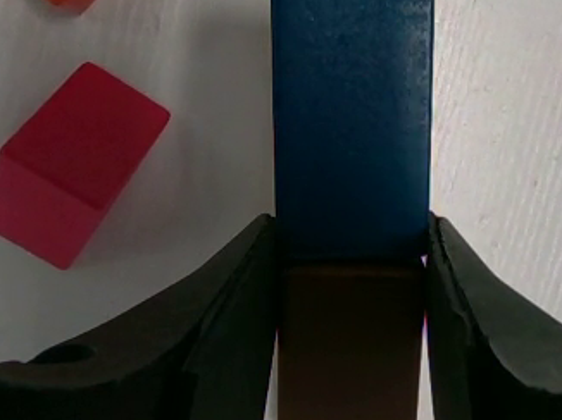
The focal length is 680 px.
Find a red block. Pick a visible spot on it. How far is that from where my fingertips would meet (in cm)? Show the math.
Where the fingertips would meet: pixel (354, 231), depth ≈ 14.9 cm
Red block: pixel (69, 159), depth ≈ 17.9 cm
Forward = object depth − fingertip depth = 17.9 − 14.9 = 3.0 cm
Right of the fingertips ≈ -7.7 cm
Down from the fingertips ≈ -1.6 cm
Distance = √(forward² + right² + down²) = √(3.0² + (-7.7)² + (-1.6)²) = 8.4 cm
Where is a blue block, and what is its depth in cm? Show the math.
Position in the image: (350, 9)
Edges: (274, 104), (430, 104)
Span in the image = 430 − 274 = 156 px
Real span ≈ 2.9 cm
Depth = focal length × real span / span in the image = 680 × 2.9 / 156 = 12.6 cm
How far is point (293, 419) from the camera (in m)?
0.139
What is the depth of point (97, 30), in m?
0.200
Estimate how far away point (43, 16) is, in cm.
19.6
